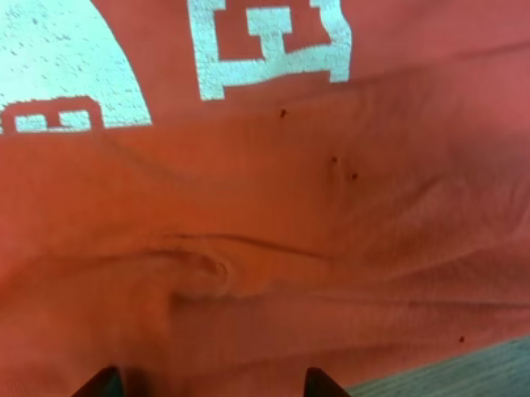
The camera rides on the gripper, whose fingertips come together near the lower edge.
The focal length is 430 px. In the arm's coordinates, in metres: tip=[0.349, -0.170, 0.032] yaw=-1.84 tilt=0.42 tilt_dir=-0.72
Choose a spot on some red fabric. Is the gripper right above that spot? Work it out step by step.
Red fabric: at (361, 225)
Where the gripper would land: (188, 332)
Error right in the picture: about 0.059 m
Error up in the picture: about 0.035 m
Picture right, in the arm's axes = (cos(yaw), sin(yaw)) = (cos(-1.84), sin(-1.84)) = (-0.266, -0.964)
Picture up, in the arm's axes = (-sin(yaw), cos(yaw)) = (0.964, -0.266)
Move = error right * picture right + error up * picture up = 0.059 * (-0.266, -0.964) + 0.035 * (0.964, -0.266) = (0.018, -0.066) m
New position = tip + move = (0.349, -0.170) + (0.018, -0.066) = (0.367, -0.236) m
Length of the move = sqrt(0.018^2 + (-0.066)^2) = 0.068 m
Lined up (within 0.02 m)? 0.068 >= 0.02, so no
